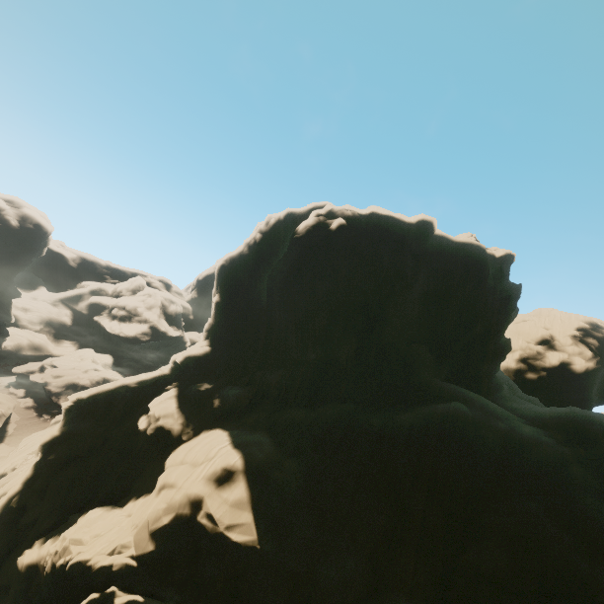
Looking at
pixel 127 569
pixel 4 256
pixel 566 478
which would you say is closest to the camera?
pixel 127 569

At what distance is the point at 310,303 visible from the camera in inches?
1261

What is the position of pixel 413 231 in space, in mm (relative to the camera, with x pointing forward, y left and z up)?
(33895, -12040, 7675)

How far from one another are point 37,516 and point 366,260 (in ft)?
114

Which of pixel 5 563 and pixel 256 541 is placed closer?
pixel 256 541

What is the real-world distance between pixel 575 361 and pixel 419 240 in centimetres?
7555

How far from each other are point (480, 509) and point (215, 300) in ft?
96.6

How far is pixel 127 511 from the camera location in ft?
76.7

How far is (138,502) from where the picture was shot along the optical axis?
918 inches

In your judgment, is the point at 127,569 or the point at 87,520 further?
the point at 87,520

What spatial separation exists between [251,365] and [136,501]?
47.7 feet

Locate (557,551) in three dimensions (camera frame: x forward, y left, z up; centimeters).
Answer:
(1796, -1447, -1407)

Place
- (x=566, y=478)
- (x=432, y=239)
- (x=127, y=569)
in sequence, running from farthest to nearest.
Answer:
(x=432, y=239) → (x=566, y=478) → (x=127, y=569)

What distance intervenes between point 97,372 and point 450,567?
66.3 meters

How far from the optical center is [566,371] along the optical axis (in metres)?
79.2

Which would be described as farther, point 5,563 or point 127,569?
point 5,563

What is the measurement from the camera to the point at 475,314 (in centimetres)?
3465

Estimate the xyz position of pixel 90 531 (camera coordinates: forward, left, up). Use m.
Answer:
(21.54, 14.18, -15.37)

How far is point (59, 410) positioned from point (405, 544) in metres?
58.9

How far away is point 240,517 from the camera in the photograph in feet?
67.6

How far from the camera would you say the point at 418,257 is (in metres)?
34.1

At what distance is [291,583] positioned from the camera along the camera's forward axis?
19.4m

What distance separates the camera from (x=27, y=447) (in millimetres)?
38417
